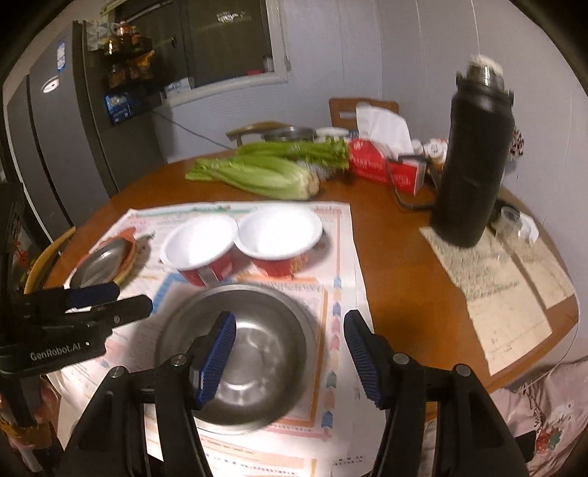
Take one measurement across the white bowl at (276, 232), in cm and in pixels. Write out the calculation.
Actual size ≈ 10.5 cm
Opposite edges: (237, 232), (322, 232)
Size in the image = 322 − 237 = 85 px
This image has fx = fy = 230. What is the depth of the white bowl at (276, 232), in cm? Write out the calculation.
Depth = focal length × actual size / size in the image = 230 × 10.5 / 85 = 28.4 cm
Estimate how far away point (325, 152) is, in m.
0.391
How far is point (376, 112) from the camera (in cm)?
39.0
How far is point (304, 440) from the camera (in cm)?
14.3
